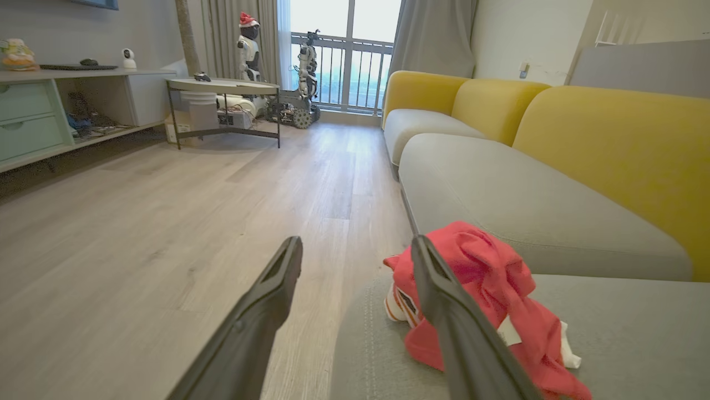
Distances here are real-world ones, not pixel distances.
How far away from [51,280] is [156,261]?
0.280 meters

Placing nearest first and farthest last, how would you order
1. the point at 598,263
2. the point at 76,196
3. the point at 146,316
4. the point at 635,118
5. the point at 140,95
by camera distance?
the point at 598,263 < the point at 146,316 < the point at 635,118 < the point at 76,196 < the point at 140,95

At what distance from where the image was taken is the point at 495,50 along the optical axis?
97.30 inches

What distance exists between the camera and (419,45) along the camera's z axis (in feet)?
9.991

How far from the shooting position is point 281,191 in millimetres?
1479

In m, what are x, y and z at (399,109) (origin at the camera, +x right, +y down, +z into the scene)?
(0.395, -0.773, 2.367)

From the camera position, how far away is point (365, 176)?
1.802 metres

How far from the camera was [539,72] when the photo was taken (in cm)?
179.4

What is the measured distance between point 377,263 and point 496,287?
77.2cm

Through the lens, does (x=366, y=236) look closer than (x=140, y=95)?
Yes

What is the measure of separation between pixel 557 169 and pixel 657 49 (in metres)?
0.602

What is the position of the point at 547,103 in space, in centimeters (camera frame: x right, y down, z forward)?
(91.3, -45.2, 127.8)

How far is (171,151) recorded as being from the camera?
189.7 centimetres

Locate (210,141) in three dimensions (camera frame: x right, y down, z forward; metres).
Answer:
(-1.156, -0.462, 2.201)

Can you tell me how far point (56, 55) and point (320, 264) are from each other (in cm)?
209.9

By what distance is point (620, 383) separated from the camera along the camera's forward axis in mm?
264

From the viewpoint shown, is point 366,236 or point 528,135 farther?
point 528,135

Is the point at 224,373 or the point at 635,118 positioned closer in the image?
the point at 224,373

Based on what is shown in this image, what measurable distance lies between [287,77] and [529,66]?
252.2 centimetres

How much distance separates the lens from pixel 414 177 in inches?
46.90

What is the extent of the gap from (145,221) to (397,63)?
9.964 ft

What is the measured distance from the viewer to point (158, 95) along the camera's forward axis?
1.865 metres

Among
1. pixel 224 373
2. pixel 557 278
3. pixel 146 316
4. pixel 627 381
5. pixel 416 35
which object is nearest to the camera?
pixel 224 373
